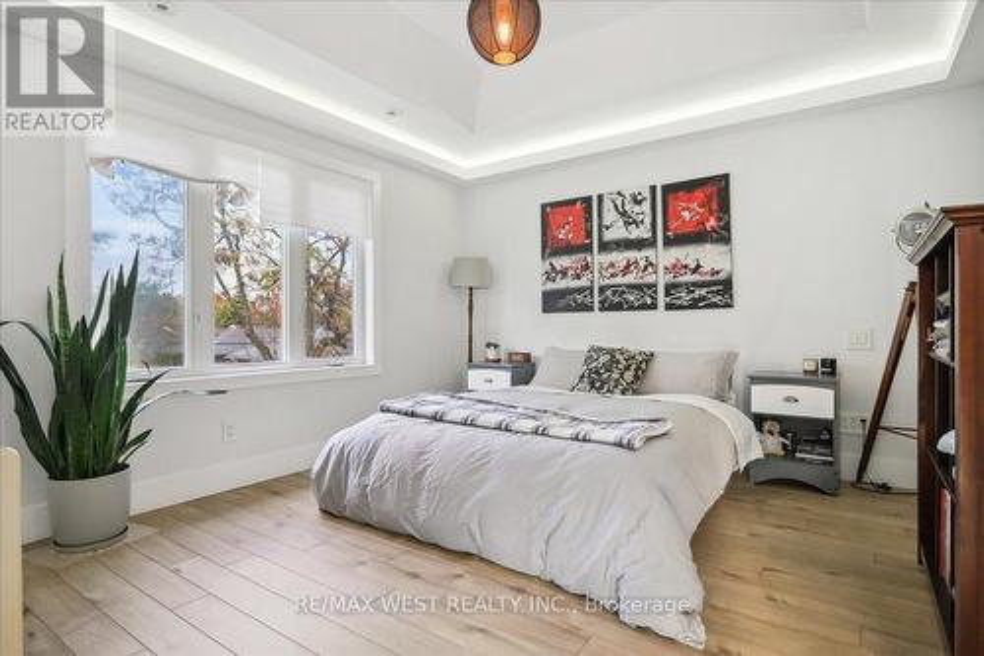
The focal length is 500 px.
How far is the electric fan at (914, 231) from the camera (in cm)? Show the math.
Edge pixels: (929, 202), (897, 247)
True size: about 29.9 cm
Apparent size = sqrt((929 - 897)^2 + (247 - 202)^2) = 55 px
Depth = focal length * true size / apparent size = 500 * 29.9 / 55 = 271.8 cm
